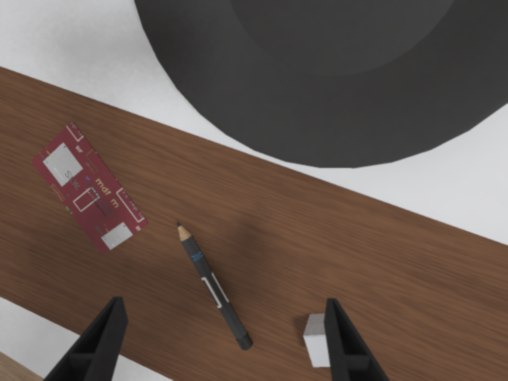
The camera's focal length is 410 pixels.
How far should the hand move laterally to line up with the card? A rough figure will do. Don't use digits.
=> left eleven centimetres
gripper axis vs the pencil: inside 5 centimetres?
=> no
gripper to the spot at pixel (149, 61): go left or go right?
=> left
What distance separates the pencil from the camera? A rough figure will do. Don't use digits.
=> twenty-eight centimetres
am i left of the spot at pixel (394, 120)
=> yes
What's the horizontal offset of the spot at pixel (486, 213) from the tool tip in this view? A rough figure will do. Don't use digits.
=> right thirteen centimetres
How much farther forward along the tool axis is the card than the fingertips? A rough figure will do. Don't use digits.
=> fifteen centimetres
